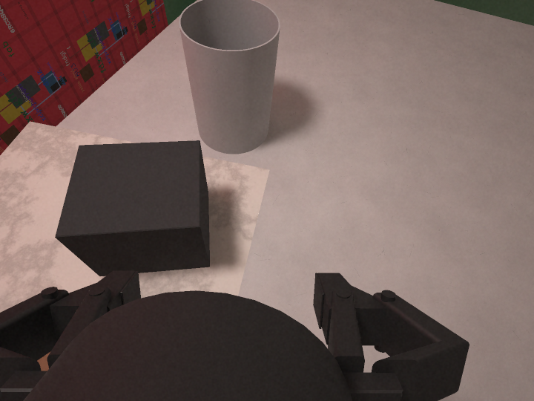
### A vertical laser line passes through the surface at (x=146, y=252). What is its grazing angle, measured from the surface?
0 degrees.

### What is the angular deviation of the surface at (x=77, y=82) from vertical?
0 degrees.

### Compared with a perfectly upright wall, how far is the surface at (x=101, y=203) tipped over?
90 degrees.

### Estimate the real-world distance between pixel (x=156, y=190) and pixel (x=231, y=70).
5.6 inches.

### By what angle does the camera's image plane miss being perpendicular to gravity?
33 degrees.

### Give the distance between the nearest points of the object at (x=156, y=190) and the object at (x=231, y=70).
2.6 inches.

